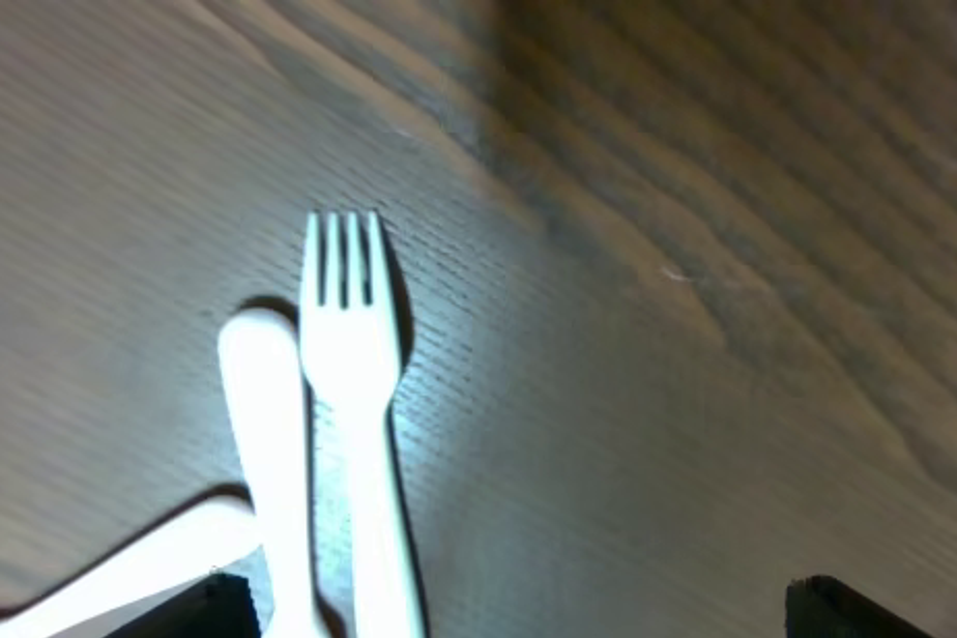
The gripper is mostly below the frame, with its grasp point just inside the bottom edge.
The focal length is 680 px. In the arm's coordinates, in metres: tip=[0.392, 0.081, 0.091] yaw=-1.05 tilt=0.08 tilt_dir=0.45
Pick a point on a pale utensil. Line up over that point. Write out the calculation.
Pale utensil: at (346, 299)
Where the gripper would land: (506, 357)
Error right in the image ≈ -0.043 m
Error up in the image ≈ 0.017 m
Image right, in the arm's axes = (cos(yaw), sin(yaw)) = (cos(-1.05), sin(-1.05)) = (0.498, -0.867)
Image up, in the arm's axes = (-sin(yaw), cos(yaw)) = (0.867, 0.498)
Move = error right × image right + error up × image up = -0.043 × (0.498, -0.867) + 0.017 × (0.867, 0.498) = (-0.007, 0.046) m
Goal = tip + move = (0.392, 0.081) + (-0.007, 0.046) = (0.385, 0.127) m
Length of the move = √((-0.007)² + 0.046²) = 0.047 m
Already lined up (within 0.02 m)? 0.047 ≥ 0.02, so no
